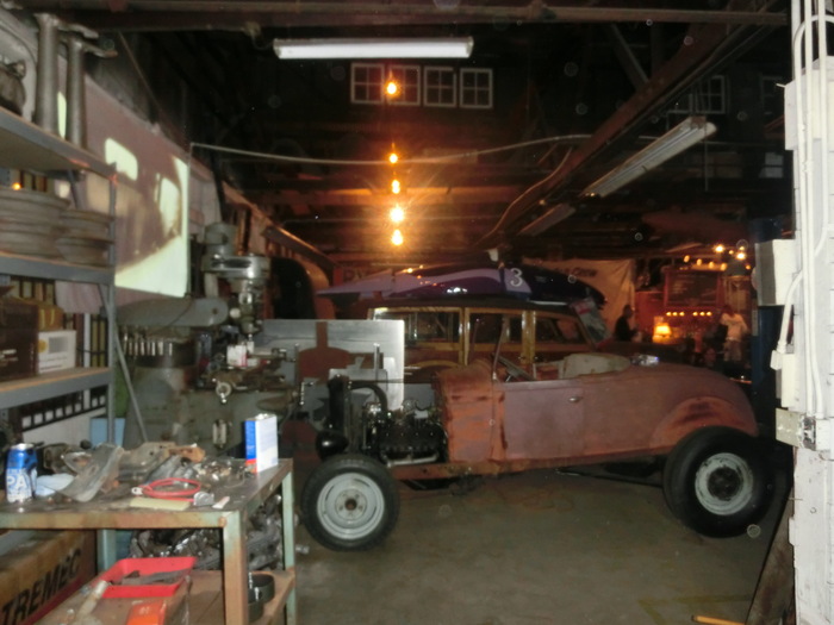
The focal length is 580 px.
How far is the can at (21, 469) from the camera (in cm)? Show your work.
Edge pixels: (21, 443), (21, 503)
Actual size ≈ 15.4 cm
Size in the image = 503 - 443 = 60 px
Depth = focal length * actual size / size in the image = 580 * 15.4 / 60 = 148.9 cm
